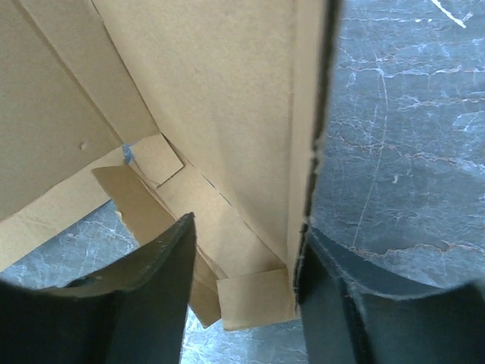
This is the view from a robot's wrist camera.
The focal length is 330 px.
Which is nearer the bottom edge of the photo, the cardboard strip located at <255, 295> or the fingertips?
the cardboard strip located at <255, 295>
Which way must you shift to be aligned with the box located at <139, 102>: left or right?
left
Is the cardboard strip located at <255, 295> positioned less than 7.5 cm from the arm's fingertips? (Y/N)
Y
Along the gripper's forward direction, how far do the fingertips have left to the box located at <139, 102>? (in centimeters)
8.7 cm
